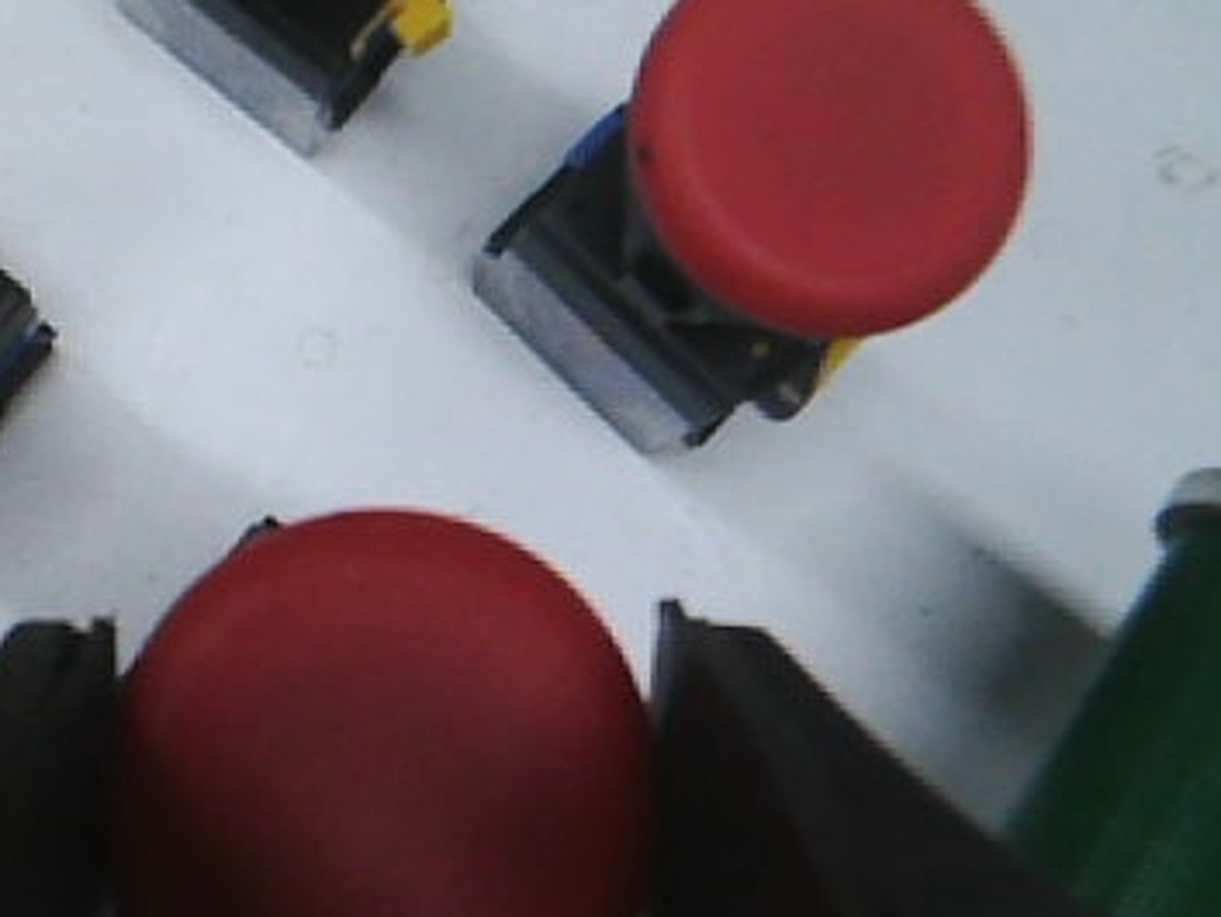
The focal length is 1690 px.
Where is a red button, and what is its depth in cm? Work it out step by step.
Position in the image: (389, 745)
Opposite edges: (119, 807), (648, 807)
Size in pixels = 648 - 119 = 529 px
Real size ≈ 3.7 cm
Distance = focal length * real size / size in pixels = 1690 * 3.7 / 529 = 11.8 cm
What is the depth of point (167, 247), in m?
0.226
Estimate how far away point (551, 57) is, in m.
0.237
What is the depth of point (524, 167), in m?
0.234
